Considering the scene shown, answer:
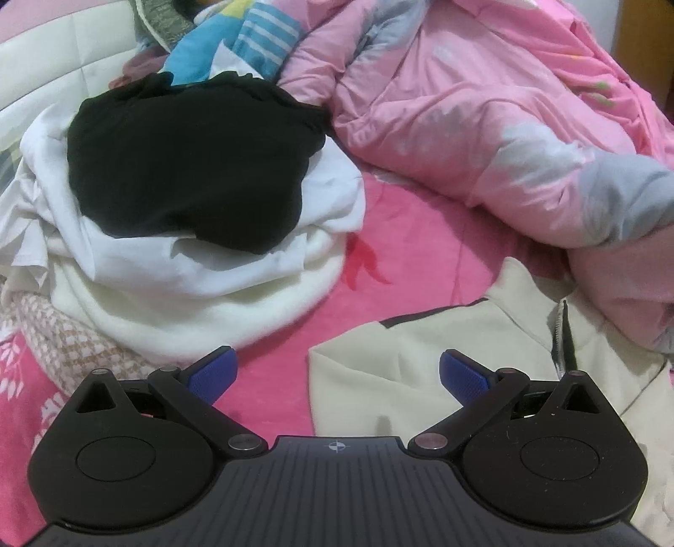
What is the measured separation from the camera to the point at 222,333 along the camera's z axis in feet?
0.695

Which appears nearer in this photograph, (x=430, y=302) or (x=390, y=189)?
(x=430, y=302)

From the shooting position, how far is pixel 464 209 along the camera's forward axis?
0.423 metres

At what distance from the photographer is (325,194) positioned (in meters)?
0.279

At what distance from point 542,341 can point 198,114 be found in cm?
38.2

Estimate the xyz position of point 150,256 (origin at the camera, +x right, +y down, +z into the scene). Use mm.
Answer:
(-116, -11, 165)

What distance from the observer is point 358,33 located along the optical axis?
40.0 cm

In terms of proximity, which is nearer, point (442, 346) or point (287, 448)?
point (287, 448)

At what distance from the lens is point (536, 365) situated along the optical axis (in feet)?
0.798

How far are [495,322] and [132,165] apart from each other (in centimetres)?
33.2

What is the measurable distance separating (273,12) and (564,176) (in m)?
0.479

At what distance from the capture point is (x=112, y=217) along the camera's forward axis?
0.533ft

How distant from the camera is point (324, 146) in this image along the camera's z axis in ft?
1.055

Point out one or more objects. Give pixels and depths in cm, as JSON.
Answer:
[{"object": "pink bed sheet", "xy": [426, 236], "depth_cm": 37.8}, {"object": "black garment", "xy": [190, 160], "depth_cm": 19.0}]

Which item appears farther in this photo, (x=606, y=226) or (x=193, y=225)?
(x=606, y=226)

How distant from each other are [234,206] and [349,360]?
14.0 cm

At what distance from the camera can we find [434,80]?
45.9cm

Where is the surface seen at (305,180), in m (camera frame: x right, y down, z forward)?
(-0.034, -0.087, 0.280)
